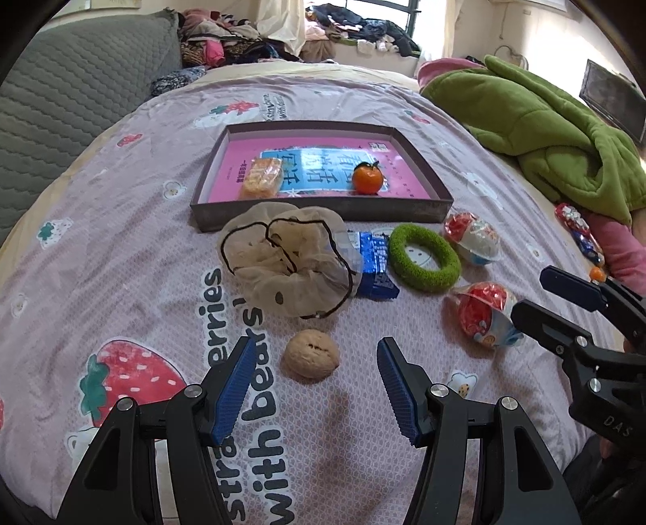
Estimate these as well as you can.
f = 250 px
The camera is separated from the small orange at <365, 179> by twenty-eight centimetres.
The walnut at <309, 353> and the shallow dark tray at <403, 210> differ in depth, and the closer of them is the walnut.
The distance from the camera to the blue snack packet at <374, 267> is nineteen centimetres.
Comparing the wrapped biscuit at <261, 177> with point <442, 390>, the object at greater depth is the wrapped biscuit at <261, 177>.
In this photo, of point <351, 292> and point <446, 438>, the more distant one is point <351, 292>.
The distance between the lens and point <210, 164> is twenty-eight centimetres.
